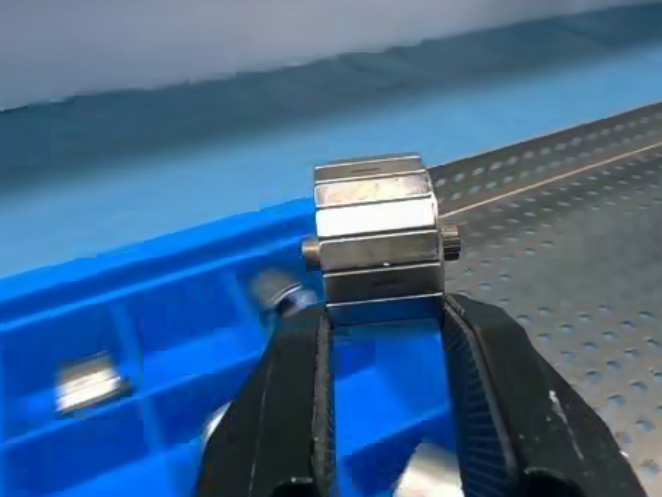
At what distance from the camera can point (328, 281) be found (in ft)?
0.34

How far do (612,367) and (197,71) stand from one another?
478 mm

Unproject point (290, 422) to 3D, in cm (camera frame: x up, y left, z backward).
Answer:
(-2.1, 0.5, -6.9)

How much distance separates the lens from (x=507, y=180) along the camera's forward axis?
1.394 ft

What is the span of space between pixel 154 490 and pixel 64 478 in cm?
3.5

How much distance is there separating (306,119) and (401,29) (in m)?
0.22

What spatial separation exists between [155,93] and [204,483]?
1.804 feet

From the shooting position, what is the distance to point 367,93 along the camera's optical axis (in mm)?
583

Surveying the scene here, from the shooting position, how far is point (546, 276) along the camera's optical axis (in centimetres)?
35.0

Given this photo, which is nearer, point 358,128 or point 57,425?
point 57,425

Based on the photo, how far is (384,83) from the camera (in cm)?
60.4

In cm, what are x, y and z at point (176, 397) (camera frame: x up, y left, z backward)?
(-5.9, 6.1, -22.5)

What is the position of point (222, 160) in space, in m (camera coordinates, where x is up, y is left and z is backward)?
(0.074, 0.090, -0.475)

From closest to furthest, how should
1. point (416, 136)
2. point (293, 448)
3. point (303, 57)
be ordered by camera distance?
point (293, 448) < point (416, 136) < point (303, 57)

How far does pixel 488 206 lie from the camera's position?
411 millimetres

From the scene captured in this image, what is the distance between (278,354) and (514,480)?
0.04m

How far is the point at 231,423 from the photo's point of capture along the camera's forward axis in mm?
70

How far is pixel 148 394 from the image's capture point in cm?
21.9

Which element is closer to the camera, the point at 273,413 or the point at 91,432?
the point at 273,413

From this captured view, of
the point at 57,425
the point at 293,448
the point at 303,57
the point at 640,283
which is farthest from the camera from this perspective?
the point at 303,57

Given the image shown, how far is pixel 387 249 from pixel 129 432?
0.17 meters

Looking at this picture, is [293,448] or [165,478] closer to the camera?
[293,448]

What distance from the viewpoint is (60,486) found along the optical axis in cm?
22.2
